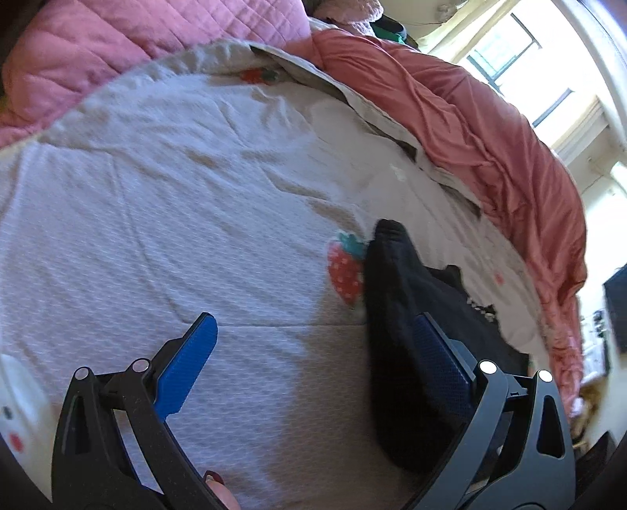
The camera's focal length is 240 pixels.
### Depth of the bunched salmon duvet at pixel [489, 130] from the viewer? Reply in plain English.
43.2 cm.

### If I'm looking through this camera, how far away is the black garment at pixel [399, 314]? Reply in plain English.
Its depth is about 14.9 cm.

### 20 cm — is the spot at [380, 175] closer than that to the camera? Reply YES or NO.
NO

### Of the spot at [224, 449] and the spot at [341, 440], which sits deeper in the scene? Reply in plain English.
The spot at [341, 440] is the farther one.

